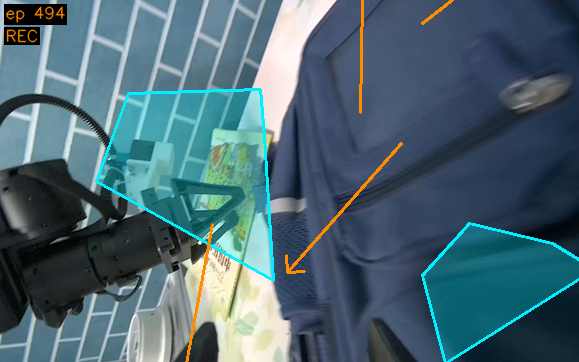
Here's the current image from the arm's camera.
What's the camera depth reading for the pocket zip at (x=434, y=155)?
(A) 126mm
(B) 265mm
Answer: A
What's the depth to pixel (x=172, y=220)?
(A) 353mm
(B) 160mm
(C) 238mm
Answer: C
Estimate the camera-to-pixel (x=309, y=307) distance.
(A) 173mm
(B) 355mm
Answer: A
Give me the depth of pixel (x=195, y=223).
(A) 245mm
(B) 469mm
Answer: A
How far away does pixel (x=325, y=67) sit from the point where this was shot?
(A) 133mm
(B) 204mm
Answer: B
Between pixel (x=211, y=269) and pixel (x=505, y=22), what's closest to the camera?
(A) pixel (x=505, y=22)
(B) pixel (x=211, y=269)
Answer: A
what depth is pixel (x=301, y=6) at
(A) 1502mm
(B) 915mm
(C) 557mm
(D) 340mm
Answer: D
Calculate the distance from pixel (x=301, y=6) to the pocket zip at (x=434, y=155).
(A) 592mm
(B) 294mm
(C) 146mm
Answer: B
